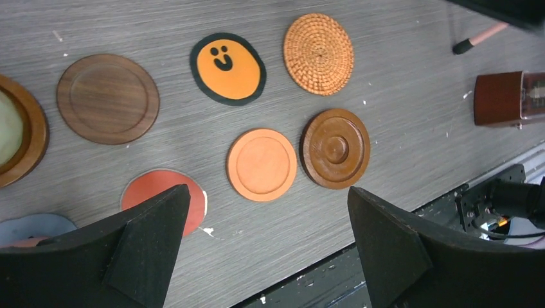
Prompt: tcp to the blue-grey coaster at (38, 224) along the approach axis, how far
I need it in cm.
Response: roughly 3.3 cm

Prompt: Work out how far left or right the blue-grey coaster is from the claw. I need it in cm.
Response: left by 21.4 cm

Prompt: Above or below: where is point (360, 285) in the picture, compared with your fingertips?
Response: below

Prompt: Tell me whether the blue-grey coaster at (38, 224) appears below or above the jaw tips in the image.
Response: below

